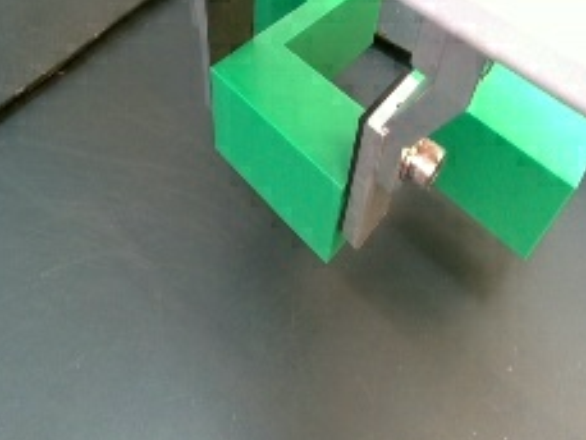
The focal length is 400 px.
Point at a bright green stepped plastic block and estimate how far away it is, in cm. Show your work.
Location: (282, 121)
Edges: (214, 80), (355, 102)
Size in the image = sqrt((355 - 214)^2 + (102 - 80)^2) = 143 px
True size: about 5.5 cm
Depth = focal length * true size / size in the image = 400 * 5.5 / 143 = 15.4 cm
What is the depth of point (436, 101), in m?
0.10
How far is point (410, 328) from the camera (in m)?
0.17
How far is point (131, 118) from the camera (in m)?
0.22
